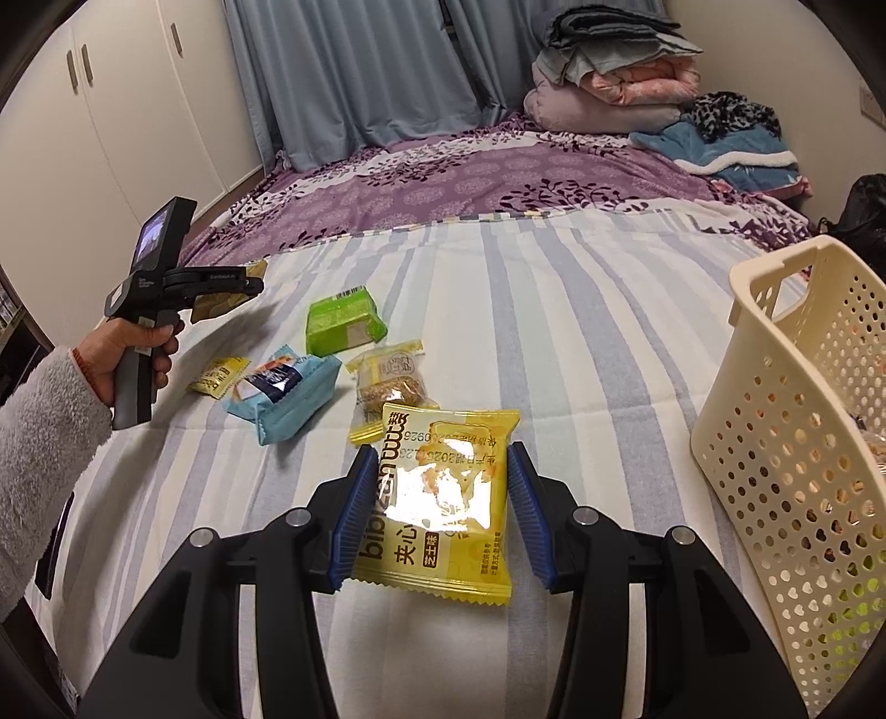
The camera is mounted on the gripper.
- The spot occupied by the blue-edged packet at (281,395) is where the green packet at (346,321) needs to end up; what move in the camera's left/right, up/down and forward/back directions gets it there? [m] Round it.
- 0.03 m left; 0.05 m down; 0.06 m back
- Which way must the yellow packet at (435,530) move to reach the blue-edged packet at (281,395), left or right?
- Left
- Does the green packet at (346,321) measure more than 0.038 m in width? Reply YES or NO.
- YES
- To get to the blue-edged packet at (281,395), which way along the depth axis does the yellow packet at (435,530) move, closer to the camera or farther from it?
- Farther
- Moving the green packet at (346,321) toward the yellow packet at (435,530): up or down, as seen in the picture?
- Down
